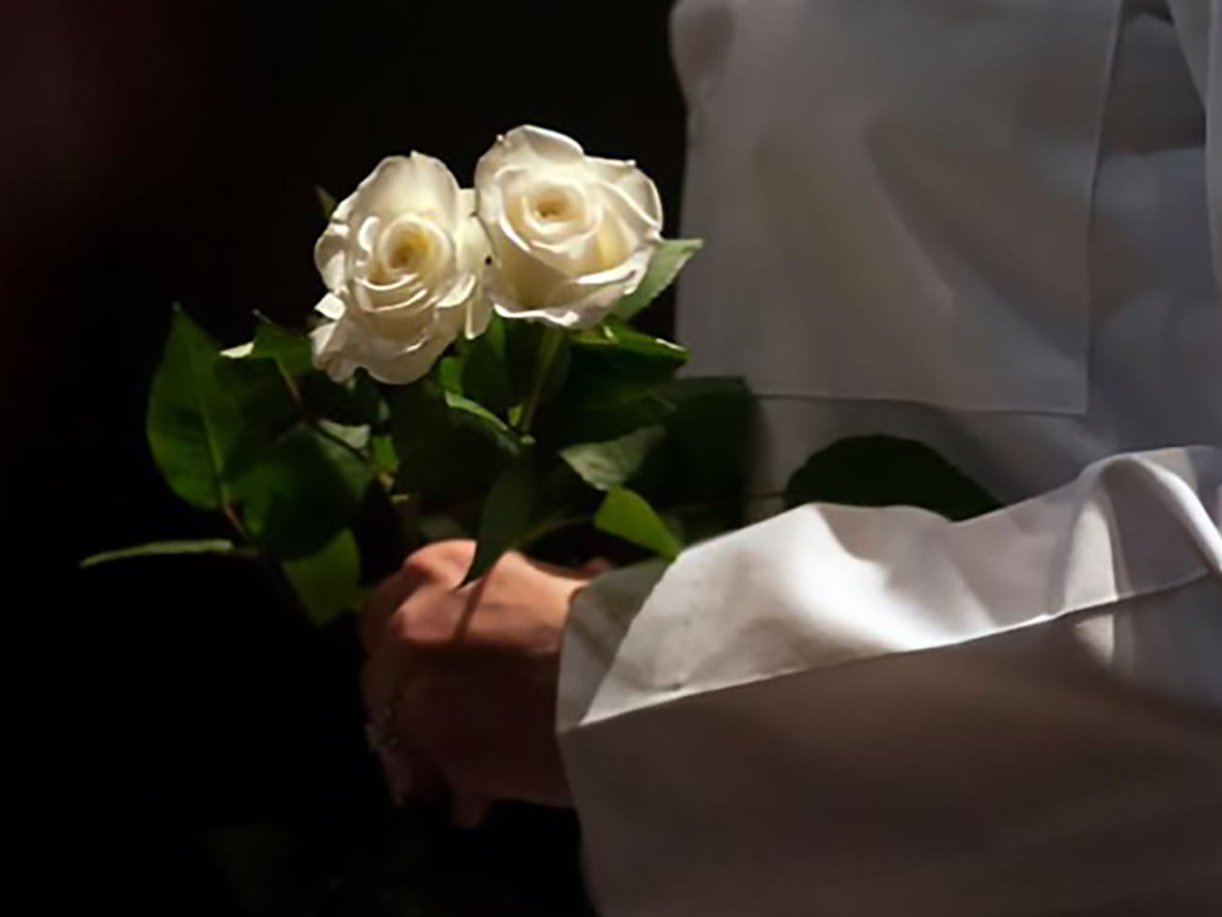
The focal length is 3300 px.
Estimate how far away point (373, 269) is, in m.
0.933
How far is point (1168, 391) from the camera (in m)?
1.003
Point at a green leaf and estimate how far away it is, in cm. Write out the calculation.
Position in the image: (888, 478)
Edge pixels: (795, 471), (1000, 503)
Apparent size = sqrt((1000 - 795)^2 + (503 - 471)^2) = 207 px
True size: about 6.4 cm
Depth = focal length * true size / apparent size = 3300 * 6.4 / 207 = 102.0 cm
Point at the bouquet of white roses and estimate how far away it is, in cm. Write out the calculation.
Position in the image: (482, 385)
Edge pixels: (150, 406), (975, 487)
Apparent size = sqrt((975 - 150)^2 + (487 - 406)^2) = 829 px
True size: about 24.7 cm
Depth = focal length * true size / apparent size = 3300 * 24.7 / 829 = 98.3 cm
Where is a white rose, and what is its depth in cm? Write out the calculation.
Position in the image: (398, 272)
Edge pixels: (371, 372), (432, 157)
Apparent size = sqrt((432 - 371)^2 + (372 - 157)^2) = 223 px
True size: about 6.3 cm
Depth = focal length * true size / apparent size = 3300 * 6.3 / 223 = 93.2 cm
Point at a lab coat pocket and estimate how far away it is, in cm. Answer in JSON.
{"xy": [939, 148], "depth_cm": 101.2}
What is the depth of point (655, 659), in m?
0.956
